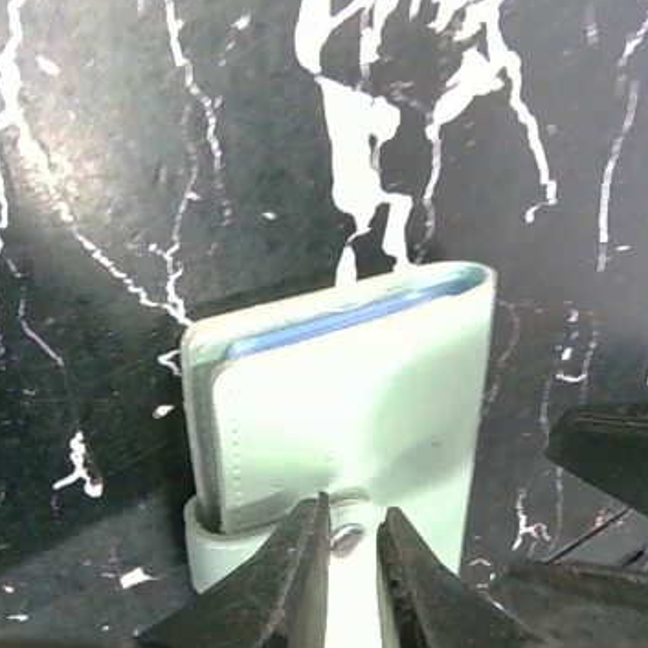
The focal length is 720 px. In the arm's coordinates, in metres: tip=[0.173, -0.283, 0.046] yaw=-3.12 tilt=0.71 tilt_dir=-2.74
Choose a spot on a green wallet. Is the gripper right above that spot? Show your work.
Green wallet: pixel (358, 413)
Spot straight below the gripper: (313, 482)
Gap right in the picture ≈ 0.012 m
Gap up in the picture ≈ 0.013 m
Picture right, in the arm's axes = (cos(yaw), sin(yaw)) = (cos(-3.12), sin(-3.12)) = (-1.000, -0.022)
Picture up, in the arm's axes = (-sin(yaw), cos(yaw)) = (0.022, -1.000)
Move = gap right * picture right + gap up * picture up = 0.012 * (-1.000, -0.022) + 0.013 * (0.022, -1.000) = (-0.012, -0.013) m
Goal = tip + move = (0.173, -0.283) + (-0.012, -0.013) = (0.161, -0.296) m
Distance to move = sqrt((-0.012)^2 + (-0.013)^2) = 0.018 m
Lined up (within 0.02 m)? 0.018 < 0.02, so yes
